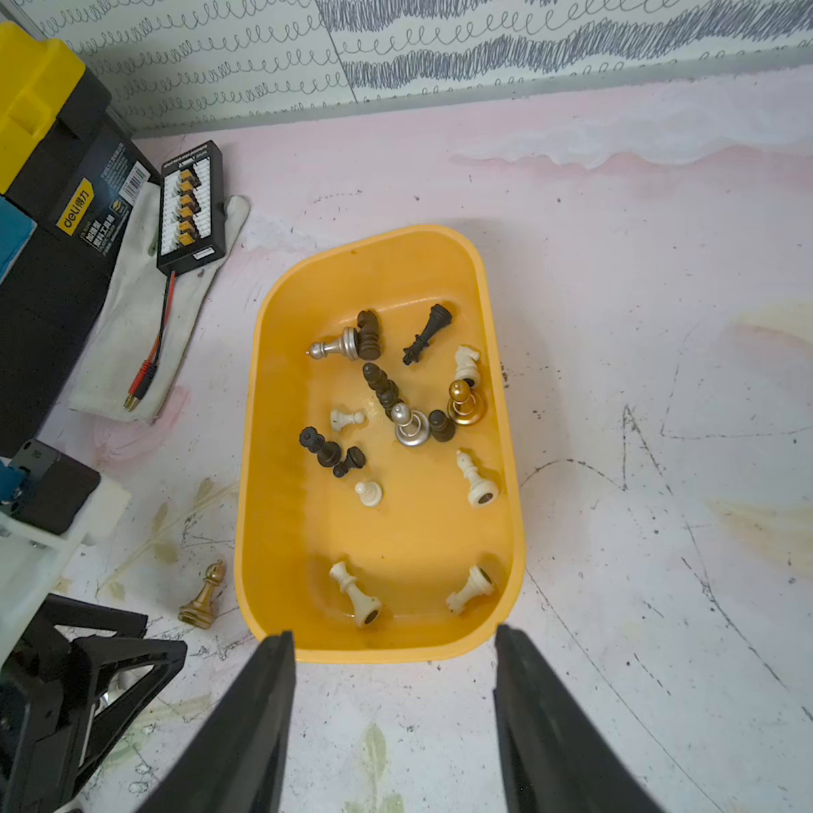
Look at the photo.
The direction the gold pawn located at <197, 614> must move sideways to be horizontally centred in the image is right.
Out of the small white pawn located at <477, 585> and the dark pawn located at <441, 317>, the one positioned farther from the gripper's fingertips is the dark pawn.
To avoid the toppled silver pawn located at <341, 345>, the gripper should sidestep right.
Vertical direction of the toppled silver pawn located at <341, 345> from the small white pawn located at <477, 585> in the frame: up
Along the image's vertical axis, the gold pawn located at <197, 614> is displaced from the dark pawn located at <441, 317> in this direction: down.
